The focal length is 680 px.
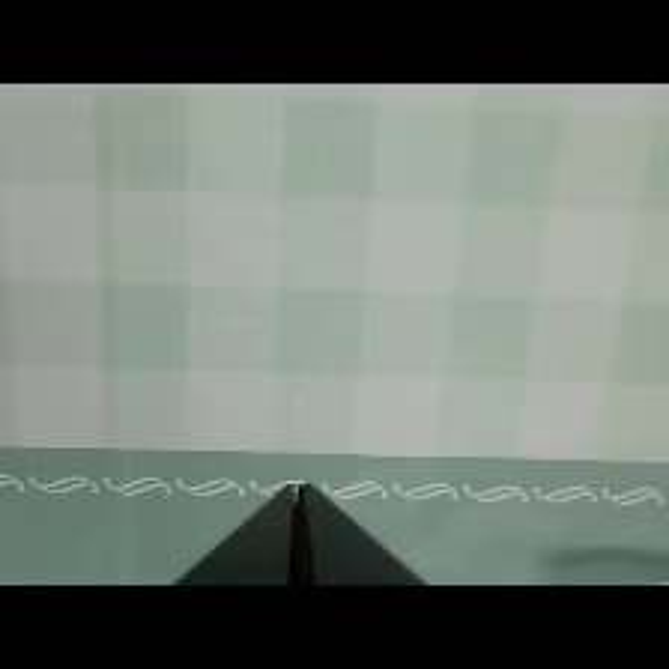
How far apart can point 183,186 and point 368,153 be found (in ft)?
0.278

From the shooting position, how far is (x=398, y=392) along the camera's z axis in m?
0.337

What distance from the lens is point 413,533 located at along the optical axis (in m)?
0.357

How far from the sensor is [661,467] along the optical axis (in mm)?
359

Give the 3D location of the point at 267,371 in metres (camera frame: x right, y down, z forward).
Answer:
(-0.011, 0.000, 0.333)

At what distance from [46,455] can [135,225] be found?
0.405 feet

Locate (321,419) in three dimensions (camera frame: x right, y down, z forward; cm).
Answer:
(1.5, 2.4, 34.1)

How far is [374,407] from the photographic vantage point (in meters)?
0.340

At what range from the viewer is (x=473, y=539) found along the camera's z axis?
359 millimetres

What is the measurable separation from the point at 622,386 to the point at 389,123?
0.174 metres

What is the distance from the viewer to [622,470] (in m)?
0.358

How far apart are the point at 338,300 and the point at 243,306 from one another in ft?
0.149

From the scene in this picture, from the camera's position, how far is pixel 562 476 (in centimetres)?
35.6

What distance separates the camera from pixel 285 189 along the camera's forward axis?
0.311m

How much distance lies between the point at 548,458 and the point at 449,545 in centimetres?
6.8

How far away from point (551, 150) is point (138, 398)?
225 mm

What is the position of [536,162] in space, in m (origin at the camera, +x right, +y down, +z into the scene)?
(0.112, -0.096, 0.314)

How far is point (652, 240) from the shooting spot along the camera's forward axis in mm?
328
